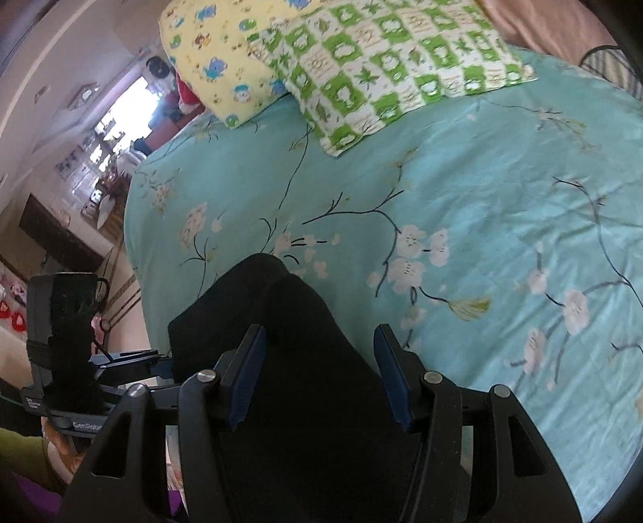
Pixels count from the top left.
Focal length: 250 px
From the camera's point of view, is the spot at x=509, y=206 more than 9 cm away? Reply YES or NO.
YES

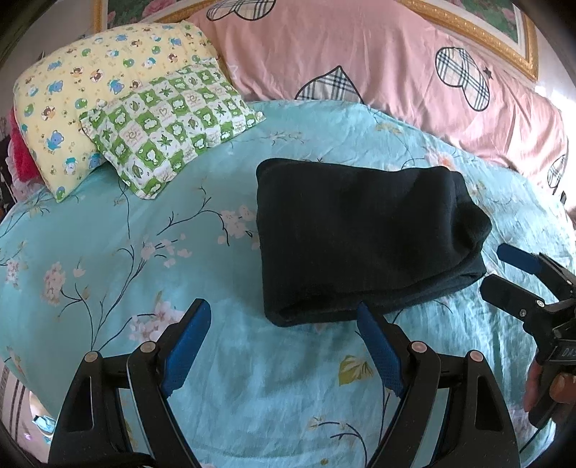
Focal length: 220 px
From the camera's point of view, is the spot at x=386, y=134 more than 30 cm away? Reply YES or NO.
YES

